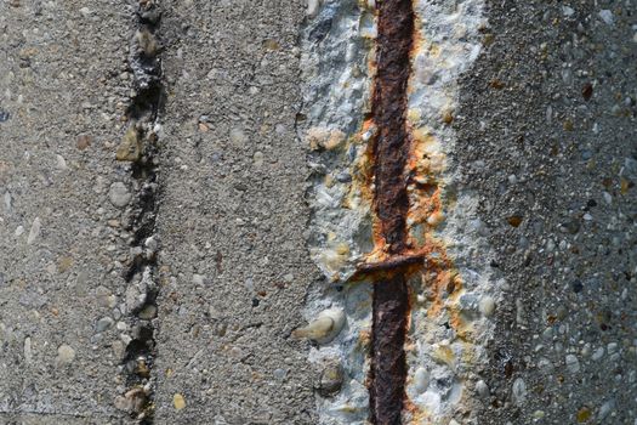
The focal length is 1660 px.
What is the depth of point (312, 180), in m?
0.65
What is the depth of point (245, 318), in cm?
66.2
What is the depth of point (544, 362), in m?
0.66
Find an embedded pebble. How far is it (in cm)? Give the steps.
Pixel: (323, 327)
Edge pixels: (294, 336), (343, 316)
Apparent size = sqrt((343 - 294)**2 + (336 - 316)**2) = 53 px
True size ~ 2.1 cm
Depth = focal length * true size / apparent size = 1660 * 2.1 / 53 = 65.8 cm
